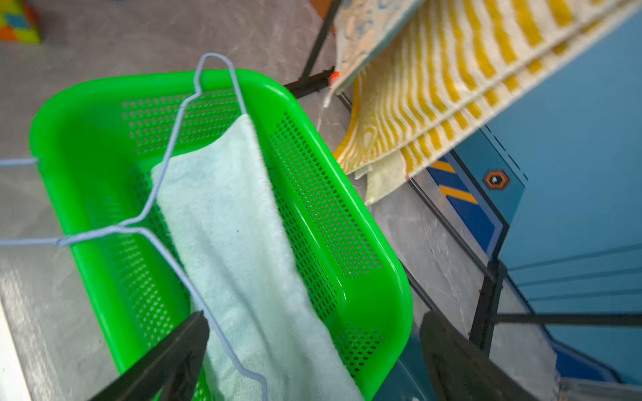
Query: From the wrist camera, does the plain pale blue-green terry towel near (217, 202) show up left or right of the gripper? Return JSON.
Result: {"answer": "left"}
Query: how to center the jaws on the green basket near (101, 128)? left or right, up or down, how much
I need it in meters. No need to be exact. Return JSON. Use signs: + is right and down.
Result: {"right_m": -0.22, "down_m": -0.04}
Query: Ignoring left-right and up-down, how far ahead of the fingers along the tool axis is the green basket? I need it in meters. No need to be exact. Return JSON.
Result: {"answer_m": 0.17}
